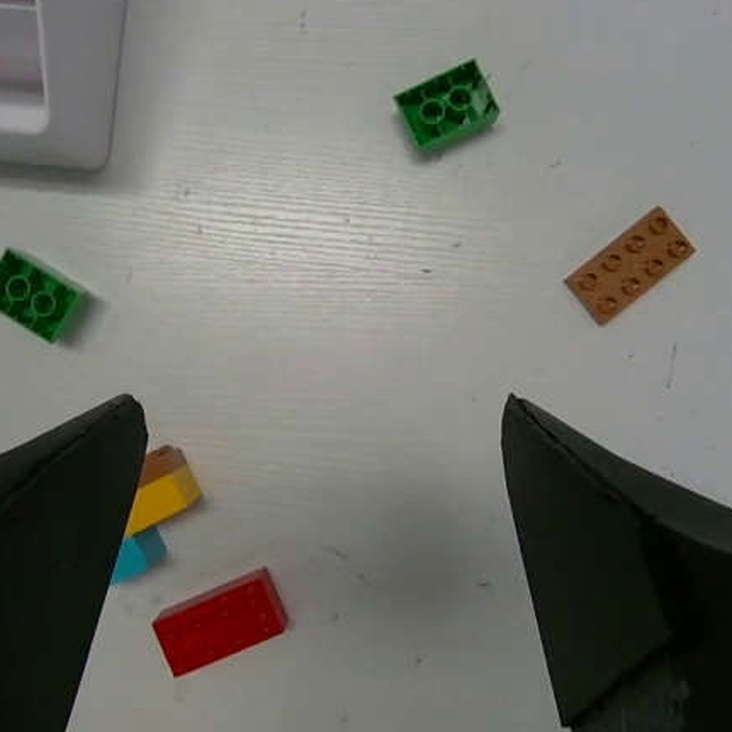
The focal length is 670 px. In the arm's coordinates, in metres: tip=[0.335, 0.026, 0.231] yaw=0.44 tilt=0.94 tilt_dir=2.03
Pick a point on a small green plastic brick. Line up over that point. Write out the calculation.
Small green plastic brick: at (449, 107)
Spot straight below the gripper: (354, 390)
Gap right in the image: about 0.049 m
Gap up in the image: about 0.147 m
Image right, in the arm's axes = (cos(yaw), sin(yaw)) = (cos(0.44), sin(0.44)) = (0.905, 0.426)
Image up, in the arm's axes = (-sin(yaw), cos(yaw)) = (-0.426, 0.905)
Move = gap right * image right + gap up * image up = 0.049 * (0.905, 0.426) + 0.147 * (-0.426, 0.905) = (-0.018, 0.154) m
New position = tip + move = (0.335, 0.026) + (-0.018, 0.154) = (0.317, 0.180) m
Length of the move = sqrt((-0.018)^2 + 0.154^2) = 0.155 m
Lined up already (within 0.02 m)? 0.155 >= 0.02, so no
